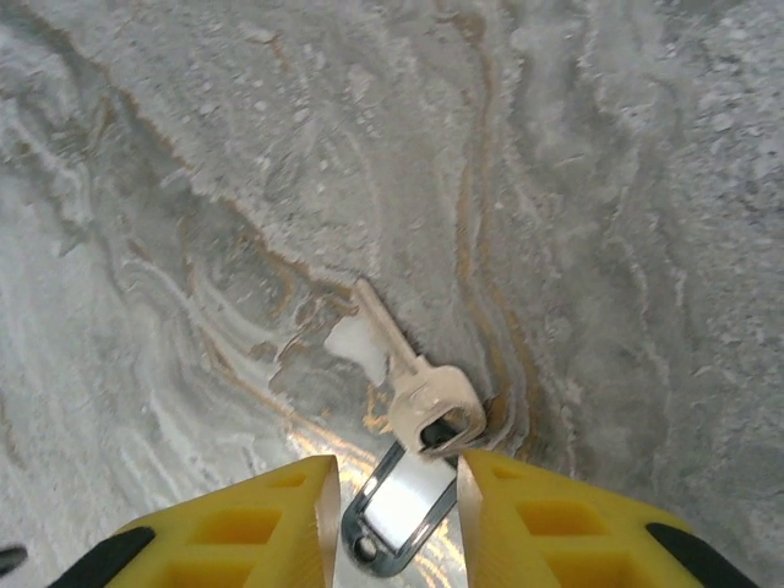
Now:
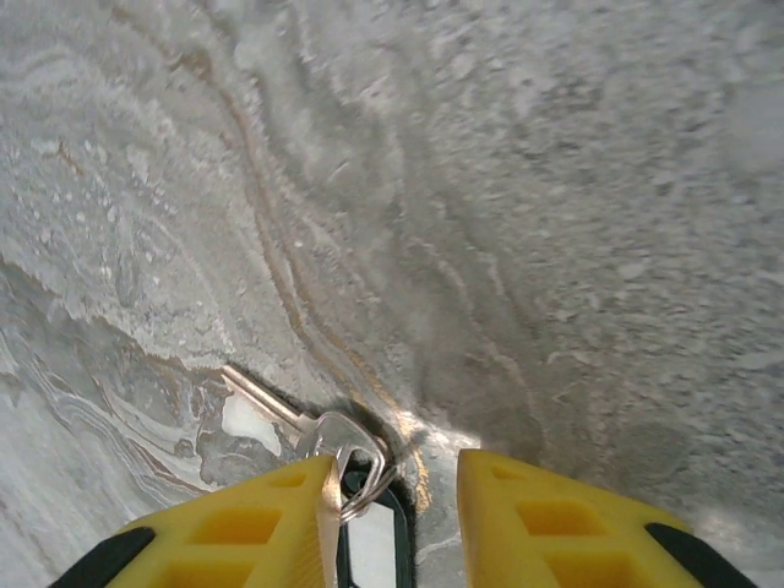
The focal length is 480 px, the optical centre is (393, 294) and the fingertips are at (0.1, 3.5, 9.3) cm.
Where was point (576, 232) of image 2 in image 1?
[766, 277]
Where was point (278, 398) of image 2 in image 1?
[402, 334]
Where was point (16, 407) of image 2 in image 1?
[63, 257]
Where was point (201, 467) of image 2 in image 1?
[275, 375]
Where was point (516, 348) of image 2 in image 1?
[673, 353]
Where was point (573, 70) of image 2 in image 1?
out of view
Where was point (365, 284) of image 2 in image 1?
[551, 259]
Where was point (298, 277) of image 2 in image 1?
[484, 233]
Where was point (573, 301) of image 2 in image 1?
[741, 330]
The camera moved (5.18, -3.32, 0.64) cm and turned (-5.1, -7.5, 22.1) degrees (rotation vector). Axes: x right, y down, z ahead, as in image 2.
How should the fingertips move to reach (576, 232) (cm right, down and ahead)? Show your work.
In image 1: (766, 277)
Lens distortion: small
With the camera's turn undone = (766, 277) rotated by (5.1, 7.5, -22.1) degrees = (838, 57)
Parallax in x = 838 - 576 = 262 px
Pixels from centre = 838 - 393 = 445 px
Depth = (focal length · move right - pixels from centre · move ahead) / parallax = (480 · 5.18 - 445 · 0.64) / 262 = (2486.4 - 284.8) / 262 = 2201.6 / 262 = 8.4 cm
Right of the camera = (x - centre x) · depth / focal length = (576 - 393) · 8.4 / 480 = 3.2 cm
Down from the camera = (y - centre y) · depth / focal length = (232 - 294) · 8.4 / 480 = -1.1 cm
Offset = (right, down, depth) - fingertips = (3.2, -1.1, 8.4) - (0.1, 3.5, 9.3) = (3.1, -4.6, -0.9) cm
Between the fingers? no
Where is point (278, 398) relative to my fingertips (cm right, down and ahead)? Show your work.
In image 1: (402, 334)
Lens distortion: small
With the camera's turn undone = (402, 334) rotated by (5.1, 7.5, -22.1) degrees = (470, 274)
Parallax in x = 470 - 278 = 192 px
Pixels from centre = 470 - 393 = 77 px
Depth = (focal length · move right - pixels from centre · move ahead) / parallax = (480 · 5.18 - 77 · 0.64) / 192 = (2486.4 - 49.28) / 192 = 2437.12 / 192 = 12.7 cm
Right of the camera = (x - centre x) · depth / focal length = (278 - 393) · 12.7 / 480 = -3.0 cm
Down from the camera = (y - centre y) · depth / focal length = (398 - 294) · 12.7 / 480 = 2.8 cm
Offset = (right, down, depth) - fingertips = (-3.0, 2.8, 12.7) - (0.1, 3.5, 9.3) = (-3.1, -0.7, 3.4) cm
Between the fingers? no
